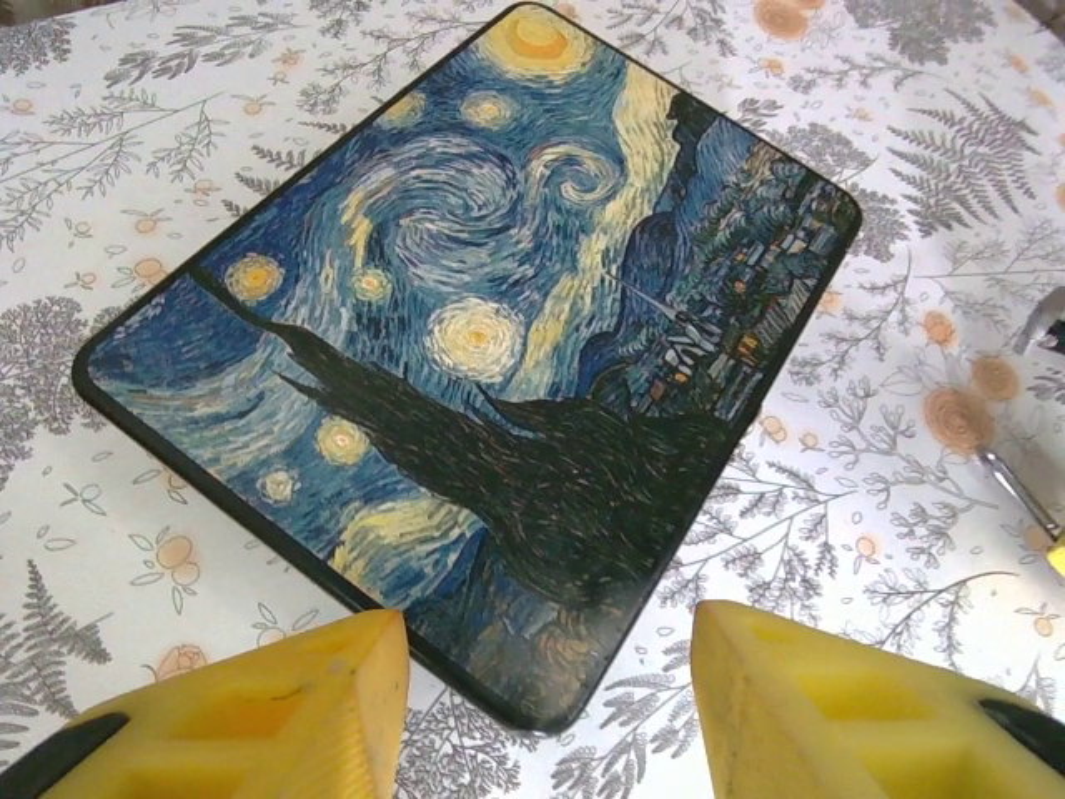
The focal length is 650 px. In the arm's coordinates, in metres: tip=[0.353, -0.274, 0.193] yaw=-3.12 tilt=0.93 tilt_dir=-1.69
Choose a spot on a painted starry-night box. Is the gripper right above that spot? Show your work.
Painted starry-night box: pixel (471, 367)
Where the gripper would land: (491, 679)
Offset right in the picture ≈ -0.009 m
Offset up in the picture ≈ 0.091 m
Picture right, in the arm's axes = (cos(yaw), sin(yaw)) = (cos(-3.12), sin(-3.12)) = (-1.000, -0.022)
Picture up, in the arm's axes = (-sin(yaw), cos(yaw)) = (0.022, -1.000)
Move = offset right × picture right + offset up × picture up = -0.009 × (-1.000, -0.022) + 0.091 × (0.022, -1.000) = (0.011, -0.091) m
Target = tip + move = (0.353, -0.274) + (0.011, -0.091) = (0.364, -0.365) m
Distance to move = √(0.011² + (-0.091)²) = 0.092 m
Lined up (within 0.02 m)? 0.092 ≥ 0.02, so no
